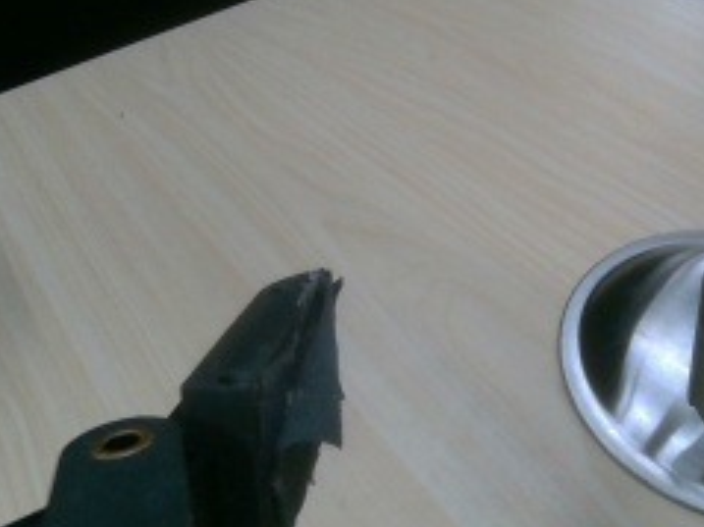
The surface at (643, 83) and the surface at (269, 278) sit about 10.3 inches from each other.
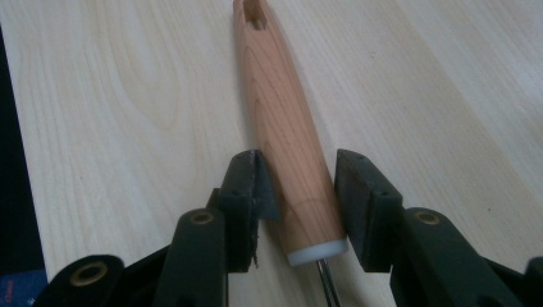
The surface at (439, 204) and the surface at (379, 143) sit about 1.4 inches from each other.
